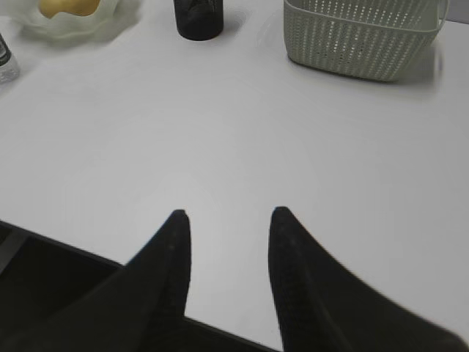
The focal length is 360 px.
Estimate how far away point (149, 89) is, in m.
0.500
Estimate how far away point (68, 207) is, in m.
0.385
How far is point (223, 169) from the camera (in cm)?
41.5
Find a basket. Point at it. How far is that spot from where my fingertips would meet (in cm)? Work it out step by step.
Where the fingertips would meet: pixel (232, 238), depth ≈ 12.1 cm
Basket: pixel (359, 36), depth ≈ 45.4 cm
Ahead = object depth - fingertip depth = 45.4 - 12.1 = 33.3 cm
Right of the fingertips ≈ 15.6 cm
Down from the fingertips ≈ -18.4 cm
Straight-line distance = sqrt(ahead^2 + right^2 + down^2) = sqrt(33.3^2 + 15.6^2 + (-18.4)^2) = 41.1 cm
